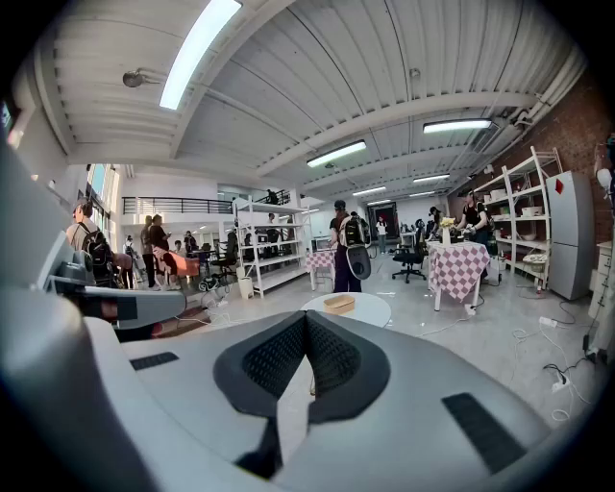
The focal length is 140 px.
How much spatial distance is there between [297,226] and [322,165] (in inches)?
67.42

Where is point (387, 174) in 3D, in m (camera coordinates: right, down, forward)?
(2.500, -2.251, 4.150)

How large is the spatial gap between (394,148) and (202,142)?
3.872m

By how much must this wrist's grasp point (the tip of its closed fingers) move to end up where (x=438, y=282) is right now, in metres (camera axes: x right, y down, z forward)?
(1.416, 0.381, 1.163)

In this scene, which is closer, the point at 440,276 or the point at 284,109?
the point at 440,276

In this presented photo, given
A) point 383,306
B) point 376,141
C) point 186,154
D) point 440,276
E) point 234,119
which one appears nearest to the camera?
point 383,306

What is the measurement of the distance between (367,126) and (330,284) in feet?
9.578

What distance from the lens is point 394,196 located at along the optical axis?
5.056m

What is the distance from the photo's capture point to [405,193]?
4872 millimetres

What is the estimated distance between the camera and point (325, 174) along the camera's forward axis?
4.069 m

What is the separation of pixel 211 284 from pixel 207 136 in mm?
2618

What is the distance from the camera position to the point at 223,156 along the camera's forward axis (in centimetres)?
234.2

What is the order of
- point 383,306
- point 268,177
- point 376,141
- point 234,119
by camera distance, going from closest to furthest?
point 383,306 → point 234,119 → point 376,141 → point 268,177

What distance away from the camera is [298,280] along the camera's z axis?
353.3 centimetres

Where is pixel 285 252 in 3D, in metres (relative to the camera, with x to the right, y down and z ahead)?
(-0.776, 0.270, 4.495)

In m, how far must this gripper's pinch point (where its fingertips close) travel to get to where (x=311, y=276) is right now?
2.677

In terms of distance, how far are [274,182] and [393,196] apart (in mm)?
4420

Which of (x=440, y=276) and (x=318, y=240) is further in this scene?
(x=318, y=240)

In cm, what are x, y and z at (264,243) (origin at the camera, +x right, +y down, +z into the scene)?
(-93.1, -0.1, 286.8)

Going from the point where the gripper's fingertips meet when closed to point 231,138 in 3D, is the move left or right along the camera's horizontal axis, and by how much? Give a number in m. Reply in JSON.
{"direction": "left", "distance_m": 1.323}

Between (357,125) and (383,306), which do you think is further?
(357,125)

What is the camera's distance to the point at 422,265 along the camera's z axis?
9.805ft

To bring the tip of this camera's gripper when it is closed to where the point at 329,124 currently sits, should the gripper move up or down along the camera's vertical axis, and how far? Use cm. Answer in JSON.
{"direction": "up", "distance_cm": 199.9}

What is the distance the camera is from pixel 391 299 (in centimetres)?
190.3

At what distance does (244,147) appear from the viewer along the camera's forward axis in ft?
7.415

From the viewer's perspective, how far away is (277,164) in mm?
2784

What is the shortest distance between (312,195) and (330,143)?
8.856ft
